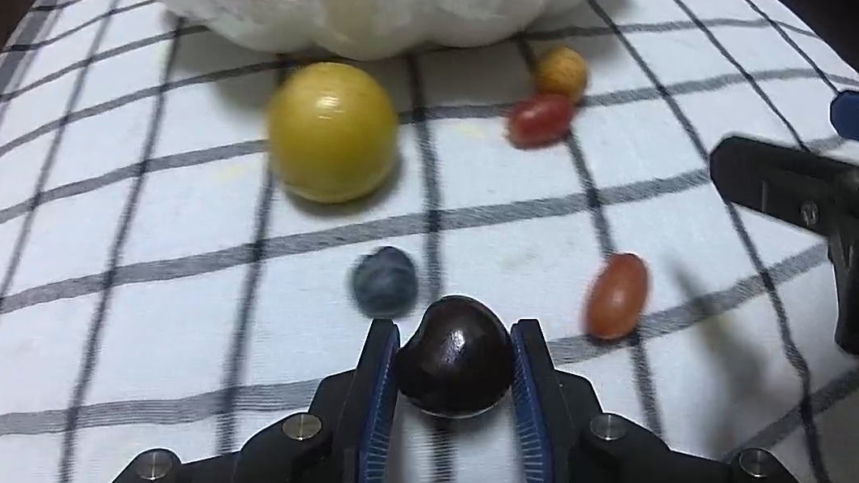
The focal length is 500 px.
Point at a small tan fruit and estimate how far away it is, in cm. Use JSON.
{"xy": [562, 71], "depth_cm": 19.6}
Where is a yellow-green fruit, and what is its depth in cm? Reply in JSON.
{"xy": [332, 132], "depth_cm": 15.3}
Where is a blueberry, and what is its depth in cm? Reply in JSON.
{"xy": [385, 278], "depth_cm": 14.7}
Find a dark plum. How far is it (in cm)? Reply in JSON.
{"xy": [456, 368], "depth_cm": 10.9}
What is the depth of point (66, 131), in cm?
19.6
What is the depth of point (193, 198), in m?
0.177
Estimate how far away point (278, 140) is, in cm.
15.5
